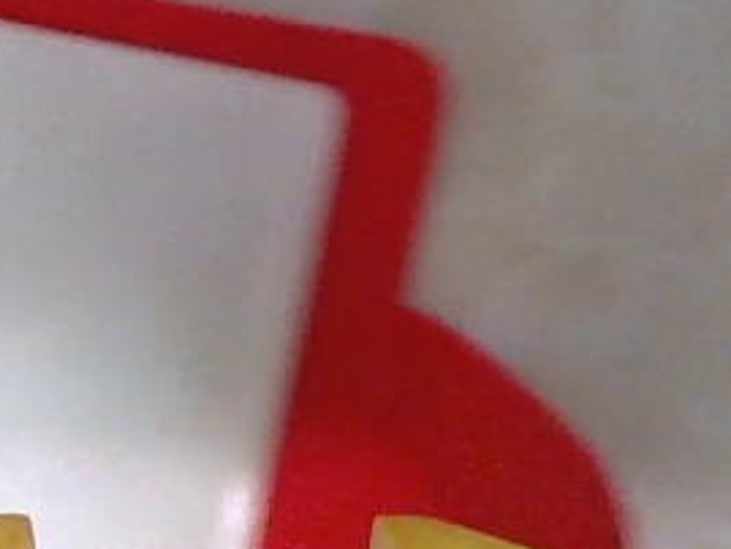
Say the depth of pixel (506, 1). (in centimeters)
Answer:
Pixel (506, 1) is at a depth of 11.9 centimeters.
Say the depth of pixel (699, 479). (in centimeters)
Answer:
Pixel (699, 479) is at a depth of 12.9 centimeters.
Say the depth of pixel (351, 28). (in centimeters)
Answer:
Pixel (351, 28) is at a depth of 12.0 centimeters.
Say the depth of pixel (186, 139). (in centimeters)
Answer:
Pixel (186, 139) is at a depth of 11.7 centimeters.
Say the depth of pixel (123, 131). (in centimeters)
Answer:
Pixel (123, 131) is at a depth of 11.6 centimeters.
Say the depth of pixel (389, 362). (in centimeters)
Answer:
Pixel (389, 362) is at a depth of 12.4 centimeters.
